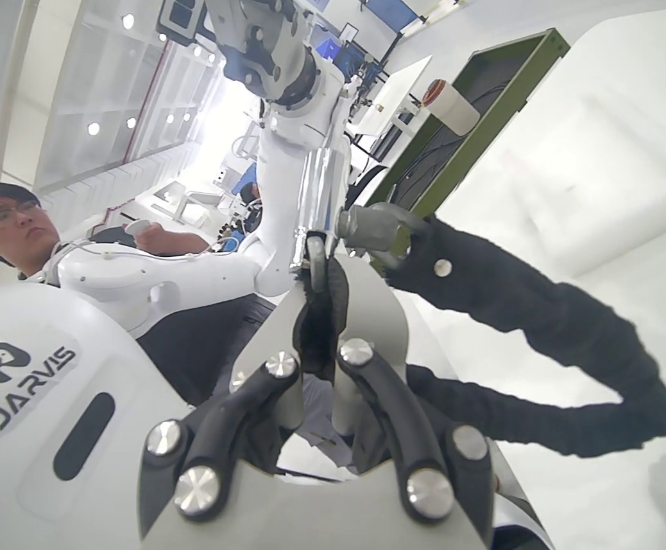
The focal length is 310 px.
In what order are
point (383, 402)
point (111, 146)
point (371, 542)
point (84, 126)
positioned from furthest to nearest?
point (111, 146), point (84, 126), point (383, 402), point (371, 542)

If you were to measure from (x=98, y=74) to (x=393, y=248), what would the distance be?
6091 mm

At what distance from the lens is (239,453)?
0.211 ft

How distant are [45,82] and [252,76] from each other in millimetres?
5337

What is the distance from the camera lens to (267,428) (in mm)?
76

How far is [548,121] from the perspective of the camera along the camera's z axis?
1.723 feet

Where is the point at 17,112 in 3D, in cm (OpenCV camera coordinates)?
(-407.6, -211.2, 353.8)

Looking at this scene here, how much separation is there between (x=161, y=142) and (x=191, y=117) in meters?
0.849

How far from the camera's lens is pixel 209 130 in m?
6.394

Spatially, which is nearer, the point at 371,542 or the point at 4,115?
the point at 371,542

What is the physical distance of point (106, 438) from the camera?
22.4 cm

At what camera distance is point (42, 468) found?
0.172 m

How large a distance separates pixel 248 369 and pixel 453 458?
0.180 feet

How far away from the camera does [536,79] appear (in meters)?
0.702

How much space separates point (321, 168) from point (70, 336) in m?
0.257

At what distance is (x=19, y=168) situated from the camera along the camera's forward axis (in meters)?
3.751

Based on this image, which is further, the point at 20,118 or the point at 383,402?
the point at 20,118

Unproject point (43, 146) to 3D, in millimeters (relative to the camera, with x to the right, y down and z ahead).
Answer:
(-3862, -1723, 3759)

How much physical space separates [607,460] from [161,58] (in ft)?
23.611

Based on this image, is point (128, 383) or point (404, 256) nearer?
point (404, 256)

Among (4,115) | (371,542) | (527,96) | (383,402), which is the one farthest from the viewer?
(4,115)

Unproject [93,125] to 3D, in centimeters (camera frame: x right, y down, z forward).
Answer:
(-377.2, -237.2, 457.7)

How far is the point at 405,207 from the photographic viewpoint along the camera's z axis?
0.962 meters
